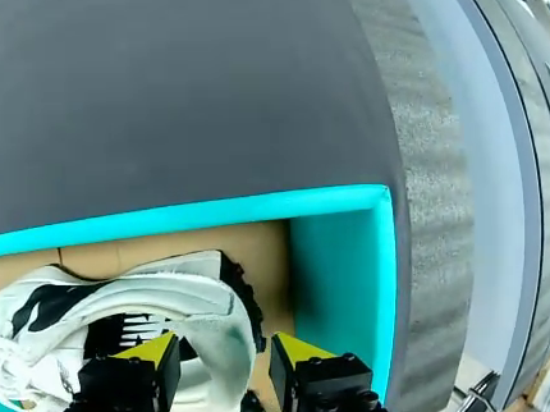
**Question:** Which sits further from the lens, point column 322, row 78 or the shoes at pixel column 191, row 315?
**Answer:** point column 322, row 78

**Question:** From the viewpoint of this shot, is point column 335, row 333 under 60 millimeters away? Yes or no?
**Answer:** no

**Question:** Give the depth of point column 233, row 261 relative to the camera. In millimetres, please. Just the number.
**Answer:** 215

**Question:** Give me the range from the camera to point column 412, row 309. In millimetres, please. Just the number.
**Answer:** 257

